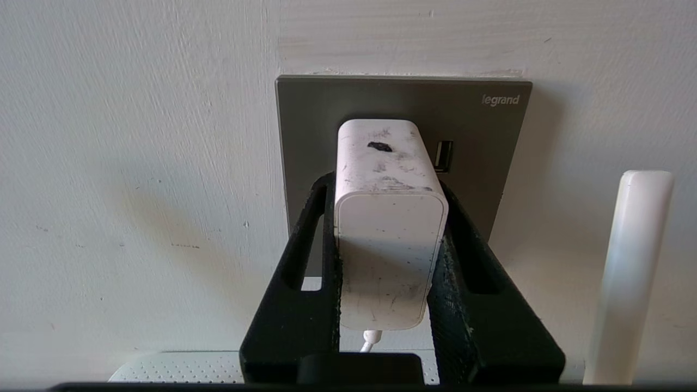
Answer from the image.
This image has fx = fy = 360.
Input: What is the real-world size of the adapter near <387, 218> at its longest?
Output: 7.1 cm.
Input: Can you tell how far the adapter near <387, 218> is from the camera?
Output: 9.4 cm.
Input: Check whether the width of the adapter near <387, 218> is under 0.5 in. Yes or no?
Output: No.
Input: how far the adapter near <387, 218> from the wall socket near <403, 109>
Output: 4.9 cm.
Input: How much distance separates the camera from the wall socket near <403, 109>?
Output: 12.5 cm.
